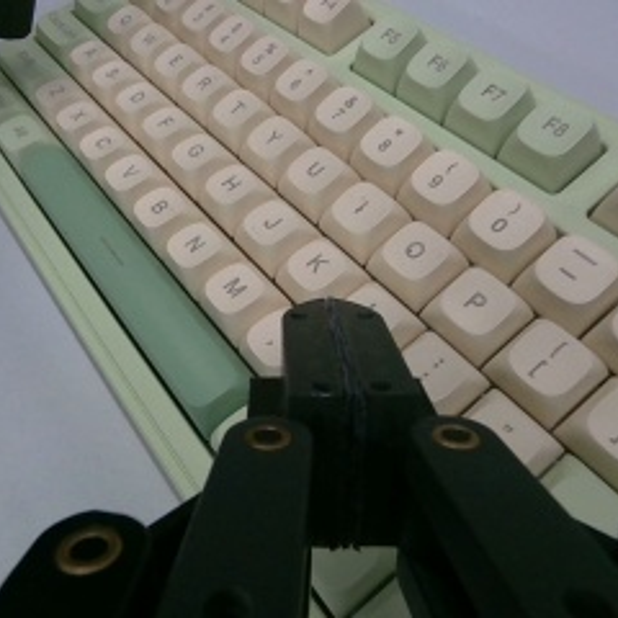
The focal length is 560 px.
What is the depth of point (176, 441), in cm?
12.9
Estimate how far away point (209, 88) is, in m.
0.180
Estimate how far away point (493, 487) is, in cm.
5.6
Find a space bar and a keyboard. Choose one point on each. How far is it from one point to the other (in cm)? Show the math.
Space bar: at (199, 366), depth: about 13.2 cm
Keyboard: at (245, 158), depth: about 16.6 cm
Difference across the image: about 5.9 cm
Depth difference = 16.6 - 13.2 = 3.4 cm
Total distance = sqrt(difference across the image^2 + depth difference^2) = sqrt(5.9^2 + 3.4^2) = 6.8 cm
